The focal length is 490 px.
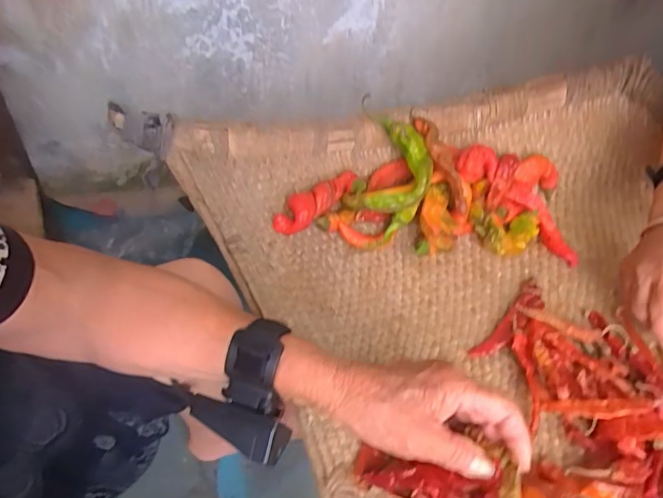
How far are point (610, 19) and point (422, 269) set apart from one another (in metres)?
1.194

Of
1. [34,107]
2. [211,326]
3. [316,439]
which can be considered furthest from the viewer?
[34,107]

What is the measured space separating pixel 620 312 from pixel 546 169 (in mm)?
192

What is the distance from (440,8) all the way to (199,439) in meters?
0.928

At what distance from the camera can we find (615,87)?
63.1cm

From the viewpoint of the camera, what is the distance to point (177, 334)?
1.088 feet

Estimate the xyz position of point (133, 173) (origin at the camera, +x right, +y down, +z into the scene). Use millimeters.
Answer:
(-372, -141, 918)

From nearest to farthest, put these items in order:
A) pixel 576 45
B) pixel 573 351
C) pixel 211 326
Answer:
pixel 211 326
pixel 573 351
pixel 576 45

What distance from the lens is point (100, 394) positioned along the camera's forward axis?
38.0 cm

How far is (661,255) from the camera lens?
0.468m

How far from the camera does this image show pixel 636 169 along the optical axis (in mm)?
666

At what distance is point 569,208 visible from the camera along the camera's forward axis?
64.0cm

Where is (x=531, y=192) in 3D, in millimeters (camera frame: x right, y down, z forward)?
(245, -70, 598)

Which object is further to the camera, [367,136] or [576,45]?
[576,45]

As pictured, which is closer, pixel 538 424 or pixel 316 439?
pixel 316 439

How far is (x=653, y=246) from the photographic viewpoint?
1.581 ft

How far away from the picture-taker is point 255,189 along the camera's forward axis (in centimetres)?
53.9

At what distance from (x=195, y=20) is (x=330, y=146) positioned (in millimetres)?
399

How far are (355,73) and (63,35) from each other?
0.536m

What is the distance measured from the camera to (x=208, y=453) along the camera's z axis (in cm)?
72.2

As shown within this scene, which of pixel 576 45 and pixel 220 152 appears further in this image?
pixel 576 45

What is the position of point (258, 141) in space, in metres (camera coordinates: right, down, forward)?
(-0.078, -0.116, 0.528)

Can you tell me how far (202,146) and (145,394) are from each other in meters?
0.257
